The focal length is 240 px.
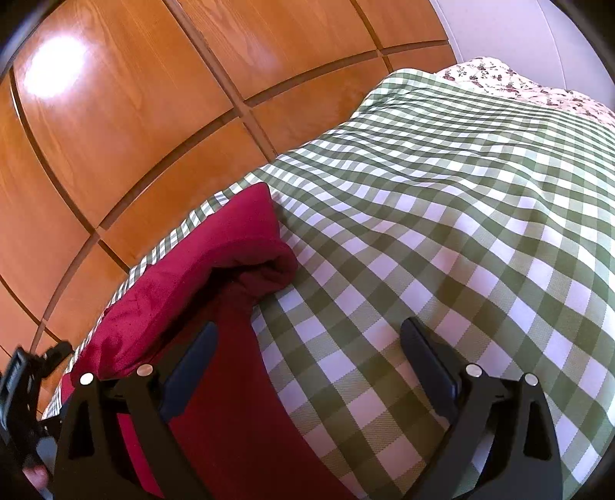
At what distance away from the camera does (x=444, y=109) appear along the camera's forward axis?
10.91 inches

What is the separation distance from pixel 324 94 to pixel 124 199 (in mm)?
441

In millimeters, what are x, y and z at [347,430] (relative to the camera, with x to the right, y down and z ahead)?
(19, 78, 88)

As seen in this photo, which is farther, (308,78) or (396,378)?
(308,78)

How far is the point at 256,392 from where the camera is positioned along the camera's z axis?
0.12m

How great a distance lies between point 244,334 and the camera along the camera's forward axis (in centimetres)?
14.8

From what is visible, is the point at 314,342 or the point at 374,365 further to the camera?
the point at 314,342

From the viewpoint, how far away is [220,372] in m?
0.12

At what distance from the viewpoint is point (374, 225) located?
0.571 feet

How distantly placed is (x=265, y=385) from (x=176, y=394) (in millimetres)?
60

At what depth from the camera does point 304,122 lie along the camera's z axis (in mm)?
417

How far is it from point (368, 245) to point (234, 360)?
11.5 centimetres

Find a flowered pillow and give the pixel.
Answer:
(499, 77)

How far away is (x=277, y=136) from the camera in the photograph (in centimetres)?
41.0

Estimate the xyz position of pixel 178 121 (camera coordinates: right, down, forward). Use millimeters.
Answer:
(-223, -243, 319)

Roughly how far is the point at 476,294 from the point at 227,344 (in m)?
0.15

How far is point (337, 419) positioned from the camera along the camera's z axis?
0.09 m

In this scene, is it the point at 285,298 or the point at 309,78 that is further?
the point at 309,78
